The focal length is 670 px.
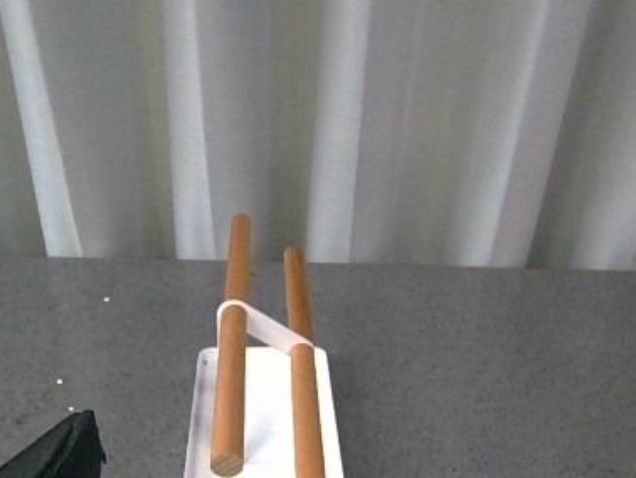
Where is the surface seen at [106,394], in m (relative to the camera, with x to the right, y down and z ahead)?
(-0.168, 0.124, 0.521)

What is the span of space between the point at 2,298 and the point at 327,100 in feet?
1.21

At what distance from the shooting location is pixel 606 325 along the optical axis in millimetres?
655

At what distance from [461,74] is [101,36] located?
0.34 m

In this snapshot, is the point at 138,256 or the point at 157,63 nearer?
the point at 157,63

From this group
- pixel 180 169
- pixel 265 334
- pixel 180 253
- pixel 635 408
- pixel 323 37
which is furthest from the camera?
pixel 180 253

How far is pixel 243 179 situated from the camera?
69.7cm

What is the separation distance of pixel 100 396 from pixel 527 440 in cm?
33.3

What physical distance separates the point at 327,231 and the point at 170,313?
19.5 cm

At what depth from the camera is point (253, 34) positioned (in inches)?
24.72

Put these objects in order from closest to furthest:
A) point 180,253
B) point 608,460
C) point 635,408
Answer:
point 608,460, point 635,408, point 180,253

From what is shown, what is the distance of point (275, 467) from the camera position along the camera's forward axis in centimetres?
45.2

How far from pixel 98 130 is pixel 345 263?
0.29 meters

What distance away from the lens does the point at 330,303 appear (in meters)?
0.67

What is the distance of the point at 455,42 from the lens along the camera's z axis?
662 mm

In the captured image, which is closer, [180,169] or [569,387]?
[569,387]

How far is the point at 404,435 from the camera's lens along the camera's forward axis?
0.50m

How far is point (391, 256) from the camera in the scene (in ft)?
2.54

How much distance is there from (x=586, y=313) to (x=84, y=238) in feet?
1.72

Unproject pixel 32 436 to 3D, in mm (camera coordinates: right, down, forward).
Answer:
(-209, 144, 474)

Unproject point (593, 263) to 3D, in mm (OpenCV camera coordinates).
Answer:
(316, 29, 778)

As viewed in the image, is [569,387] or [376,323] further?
[376,323]

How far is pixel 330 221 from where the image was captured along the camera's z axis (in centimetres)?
72.1
